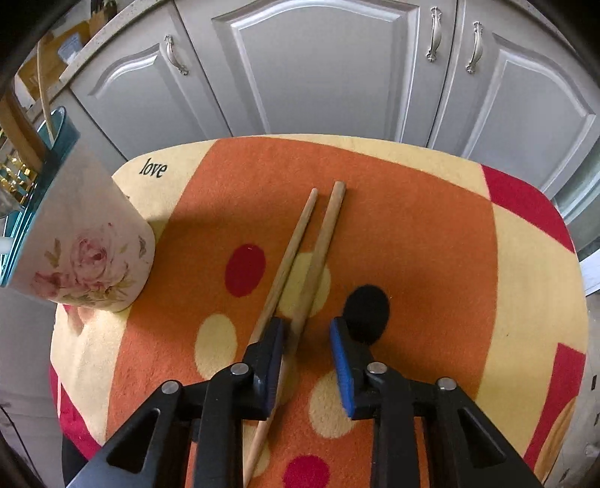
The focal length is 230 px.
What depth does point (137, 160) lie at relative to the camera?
0.231 metres

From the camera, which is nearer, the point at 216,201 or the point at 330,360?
the point at 330,360

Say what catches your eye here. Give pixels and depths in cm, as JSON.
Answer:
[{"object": "mat", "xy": [431, 233], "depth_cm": 13.6}]

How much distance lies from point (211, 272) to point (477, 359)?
0.602 feet

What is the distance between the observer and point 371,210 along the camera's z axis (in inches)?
5.83

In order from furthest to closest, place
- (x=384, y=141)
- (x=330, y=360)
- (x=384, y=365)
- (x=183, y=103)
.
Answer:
(x=183, y=103) → (x=384, y=141) → (x=330, y=360) → (x=384, y=365)

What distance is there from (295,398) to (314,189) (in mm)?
136

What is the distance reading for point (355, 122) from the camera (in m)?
0.390

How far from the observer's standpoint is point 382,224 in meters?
0.143

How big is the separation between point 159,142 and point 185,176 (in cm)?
50.0

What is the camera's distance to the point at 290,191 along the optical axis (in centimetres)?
16.3

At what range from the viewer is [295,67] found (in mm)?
291

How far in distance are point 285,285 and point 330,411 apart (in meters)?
0.078

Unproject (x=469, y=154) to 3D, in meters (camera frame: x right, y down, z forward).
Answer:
(0.366, -0.245, 0.363)

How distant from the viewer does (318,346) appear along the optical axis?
12.3 cm

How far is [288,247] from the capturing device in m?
0.145

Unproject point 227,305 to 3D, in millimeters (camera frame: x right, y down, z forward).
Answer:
(-47, 25, 139)

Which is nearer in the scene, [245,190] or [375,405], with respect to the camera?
[375,405]
